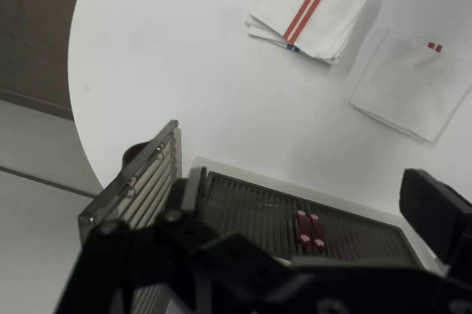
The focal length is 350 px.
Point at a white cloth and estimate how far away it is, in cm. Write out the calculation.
Location: (416, 79)
Edges: (368, 63), (457, 106)
Apparent span = √((457 − 368)² + (106 − 63)²) = 99 px
True span ≈ 17.8 cm
Depth = focal length × true span ÷ apparent span = 350 × 17.8 ÷ 99 = 62.9 cm
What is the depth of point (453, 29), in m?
0.61
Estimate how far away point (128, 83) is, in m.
0.73
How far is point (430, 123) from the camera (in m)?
0.65
